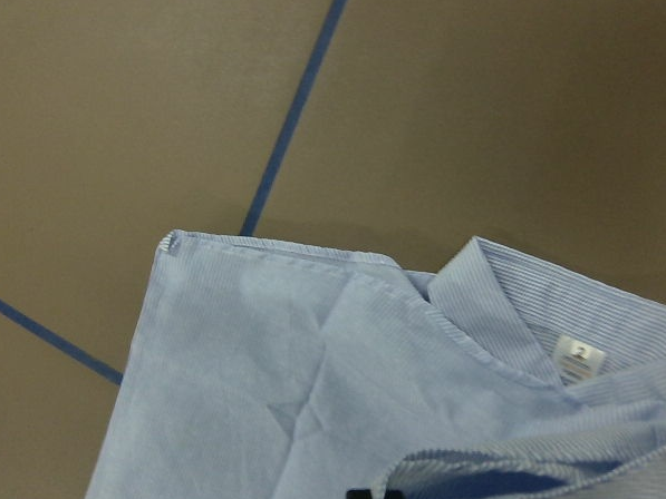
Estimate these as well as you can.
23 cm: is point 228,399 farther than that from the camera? Yes
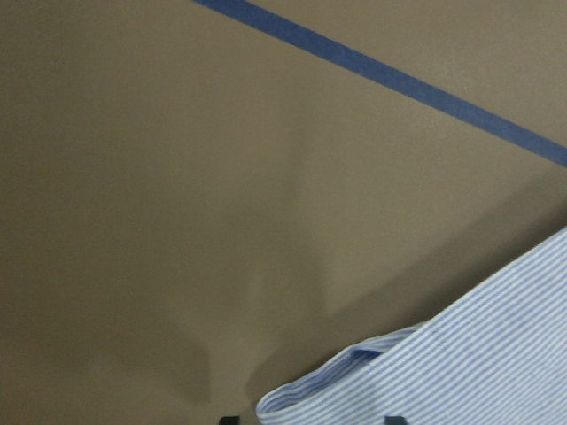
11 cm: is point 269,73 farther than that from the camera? Yes
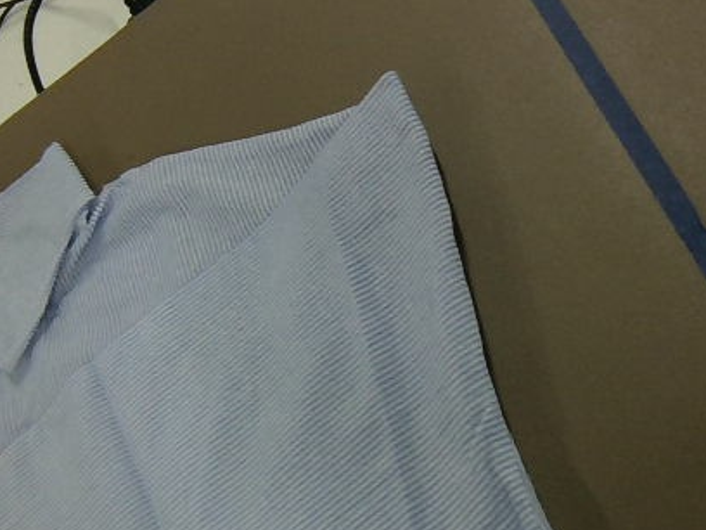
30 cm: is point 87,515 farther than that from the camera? Yes
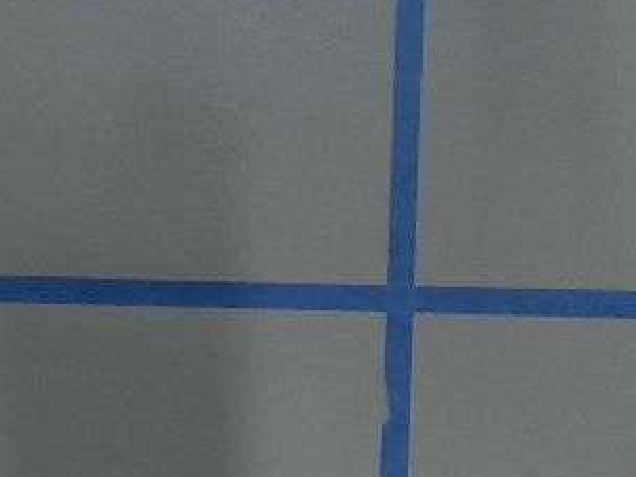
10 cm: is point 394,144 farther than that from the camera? Yes
